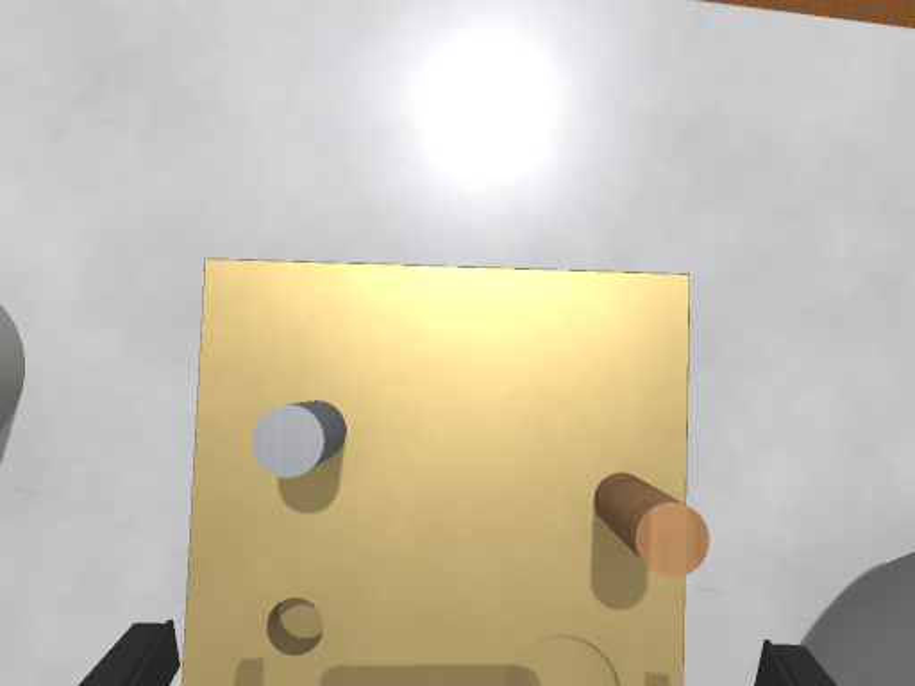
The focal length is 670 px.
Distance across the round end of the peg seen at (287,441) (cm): 1.7
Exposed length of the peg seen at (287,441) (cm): 3.1
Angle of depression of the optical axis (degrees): 87
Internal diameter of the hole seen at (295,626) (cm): 1.6
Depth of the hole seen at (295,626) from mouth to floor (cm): 1.3
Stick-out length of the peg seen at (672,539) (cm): 4.6
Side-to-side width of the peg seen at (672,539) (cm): 1.6
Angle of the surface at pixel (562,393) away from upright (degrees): 90
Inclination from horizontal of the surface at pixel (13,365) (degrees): 90
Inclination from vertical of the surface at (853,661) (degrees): 0
